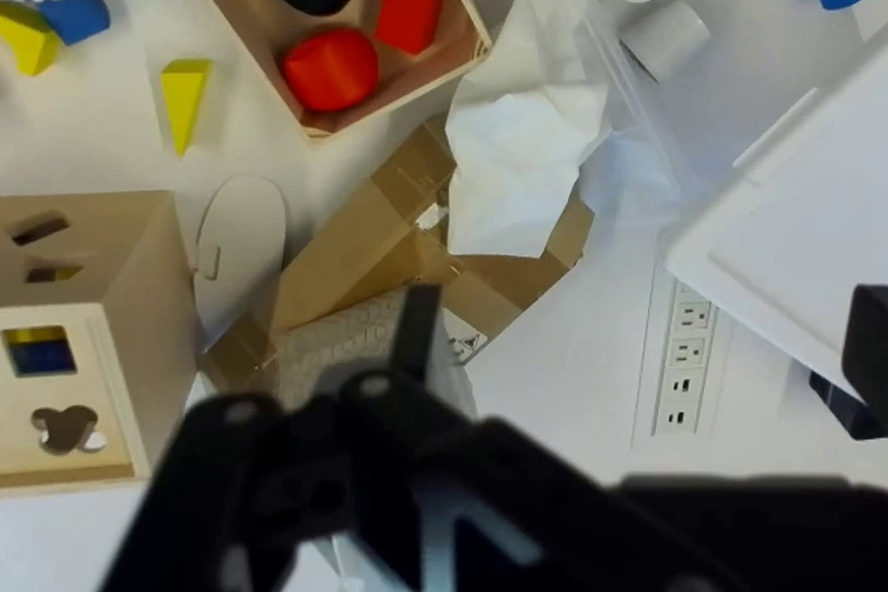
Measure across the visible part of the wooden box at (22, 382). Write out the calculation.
Real size: about 19.1 cm
Edge pixels: (12, 197), (29, 489)
Size in pixels = sqrt((29 - 12)^2 + (489 - 197)^2) = 292 px
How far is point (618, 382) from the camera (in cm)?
68.6
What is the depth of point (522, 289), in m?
0.537
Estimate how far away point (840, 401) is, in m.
0.671
